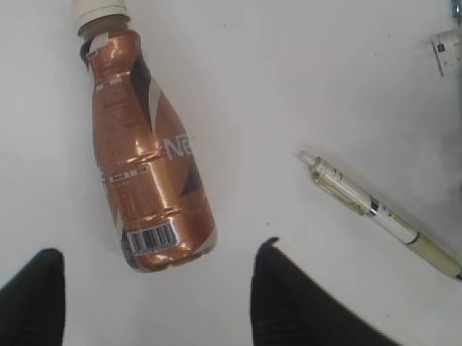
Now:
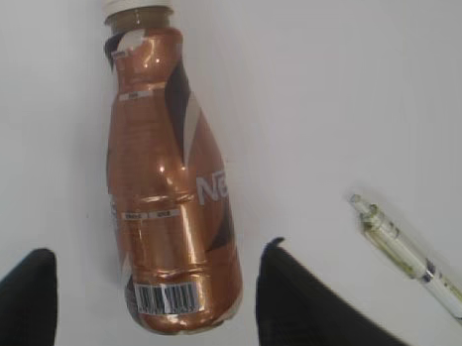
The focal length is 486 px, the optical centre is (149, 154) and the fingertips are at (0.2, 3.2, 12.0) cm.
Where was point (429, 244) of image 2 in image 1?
[368, 180]
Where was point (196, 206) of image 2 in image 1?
[166, 161]
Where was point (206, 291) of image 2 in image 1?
[184, 228]
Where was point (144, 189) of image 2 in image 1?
[123, 154]
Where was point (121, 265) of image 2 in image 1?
[115, 223]
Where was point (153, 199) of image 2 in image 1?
[131, 160]
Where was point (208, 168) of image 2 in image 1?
[172, 132]
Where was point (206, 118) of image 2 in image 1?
[166, 96]
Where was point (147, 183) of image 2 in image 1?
[125, 149]
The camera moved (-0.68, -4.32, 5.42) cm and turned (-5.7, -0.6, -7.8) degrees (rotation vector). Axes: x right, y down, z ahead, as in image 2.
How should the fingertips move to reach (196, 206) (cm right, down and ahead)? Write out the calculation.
Same point in image 1: (166, 161)
Lens distortion: small
With the camera's turn undone = (166, 161) rotated by (5.7, 0.6, 7.8) degrees = (173, 115)
Parallax in y = 115 - 206 = -91 px
Pixels from centre = 115 - 154 = -39 px
Depth = (focal length * move down - pixels from centre * move ahead) / parallax = (486 * (-4.32) - (-39) * 5.42) / (-91) = (-2099.52 - (-211.38)) / (-91) = -1888.14 / (-91) = 20.7 cm
Right of the camera = (x - centre x) * depth / focal length = (196 - 149) * 20.7 / 486 = 2.0 cm
Down from the camera = (y - centre y) * depth / focal length = (206 - 154) * 20.7 / 486 = 2.2 cm
From the fingertips = (right, down, depth) - fingertips = (2.0, 2.2, 20.7) - (0.2, 3.2, 12.0) = (1.8, -1.0, 8.7) cm
Is that point where the fingertips would close? no
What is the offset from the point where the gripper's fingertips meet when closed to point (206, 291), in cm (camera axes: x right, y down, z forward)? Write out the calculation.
Same point in image 1: (184, 228)
Lens distortion: small
With the camera's turn undone = (184, 228) rotated by (5.7, 0.6, 7.8) degrees = (182, 184)
Parallax in y = 184 - 291 = -107 px
Pixels from centre = 184 - 154 = 30 px
Depth = (focal length * move down - pixels from centre * move ahead) / parallax = (486 * (-4.32) - 30 * 5.42) / (-107) = (-2099.52 - 162.6) / (-107) = -2262.12 / (-107) = 21.1 cm
Right of the camera = (x - centre x) * depth / focal length = (206 - 149) * 21.1 / 486 = 2.5 cm
Down from the camera = (y - centre y) * depth / focal length = (291 - 154) * 21.1 / 486 = 5.9 cm
From the fingertips = (right, down, depth) - fingertips = (2.5, 5.9, 21.1) - (0.2, 3.2, 12.0) = (2.3, 2.7, 9.1) cm
Is that point where the fingertips would close? no
